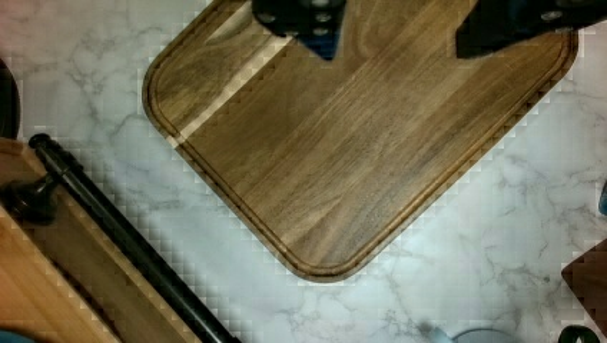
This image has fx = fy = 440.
**Question:** I'd like the distance from the camera to the dark walnut tray at <344, 150>. I need it in mm.
**Answer:** 452

**Question:** Estimate how far from the lens the spot at <159, 185> is. I need it in mm.
**Answer:** 477

**Question:** i need the depth for the spot at <526, 109>
I need it in mm.
**Answer:** 451

**Question:** How far does the spot at <212, 47> lie from the point of view of this shot? I need it in mm.
**Answer:** 472

**Question:** Find the depth of the spot at <242, 47>. I need it in mm.
**Answer:** 470

